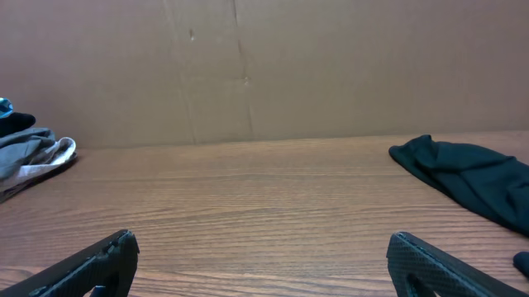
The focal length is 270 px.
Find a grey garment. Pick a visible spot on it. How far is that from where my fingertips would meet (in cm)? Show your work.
Where the fingertips would meet: at (261, 245), depth ~ 9.5 cm
Grey garment: at (26, 144), depth ~ 54.1 cm
Forward = object depth - fingertip depth = 54.1 - 9.5 = 44.6 cm
Right of the fingertips ~ -47.9 cm
Down from the fingertips ~ -4.0 cm
Total distance = sqrt(forward**2 + right**2 + down**2) = sqrt(44.6**2 + (-47.9)**2 + (-4.0)**2) = 65.6 cm
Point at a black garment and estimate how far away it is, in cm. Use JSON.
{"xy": [19, 120], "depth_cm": 55.7}
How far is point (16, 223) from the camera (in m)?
0.439
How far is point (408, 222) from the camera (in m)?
0.356
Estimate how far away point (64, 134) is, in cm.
70.2
